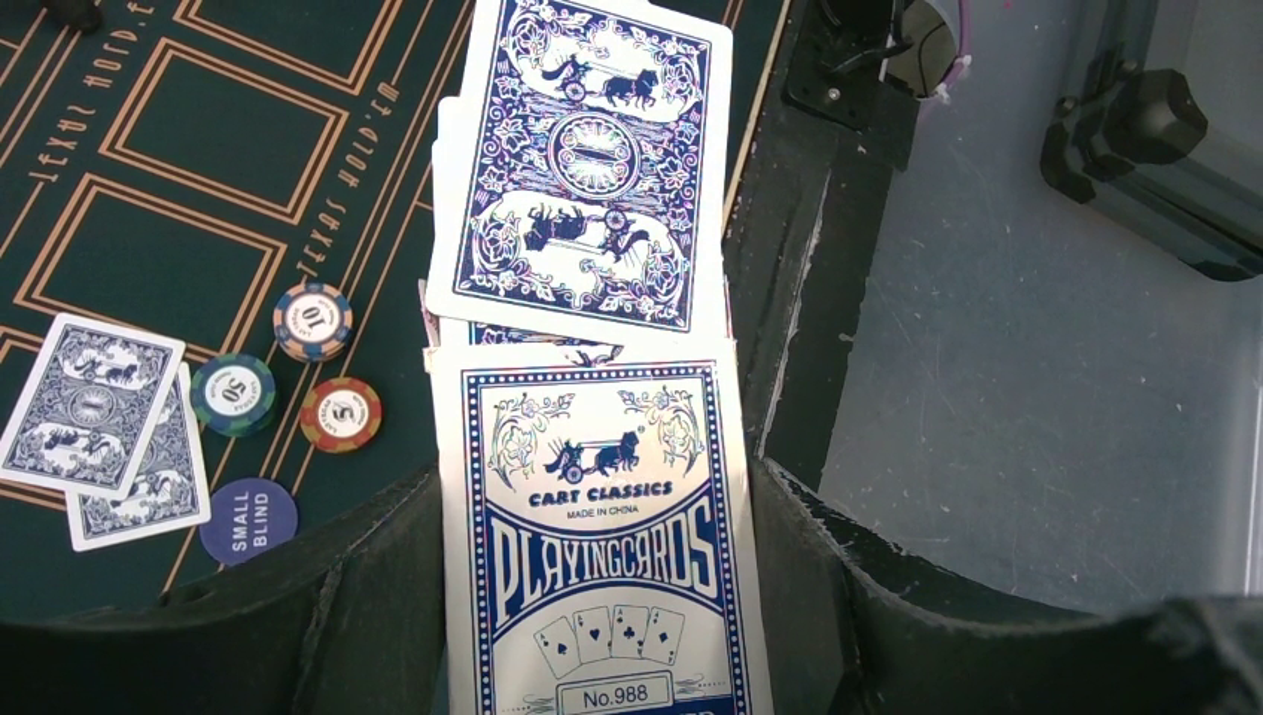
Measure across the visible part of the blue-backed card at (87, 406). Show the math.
Actual size ≈ 8.7 cm
Edges: (55, 489), (119, 327)
Size in pixels = √((119 - 55)² + (489 - 327)²) = 174 px
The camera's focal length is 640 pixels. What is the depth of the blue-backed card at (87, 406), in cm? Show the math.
Depth = focal length × actual size / size in pixels = 640 × 8.7 / 174 = 32.0 cm
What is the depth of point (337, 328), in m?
0.351
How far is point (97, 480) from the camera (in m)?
0.327
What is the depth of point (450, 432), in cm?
12.4
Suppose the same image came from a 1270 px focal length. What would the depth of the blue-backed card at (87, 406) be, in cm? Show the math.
Depth = focal length × actual size / size in pixels = 1270 × 8.7 / 174 = 63.5 cm
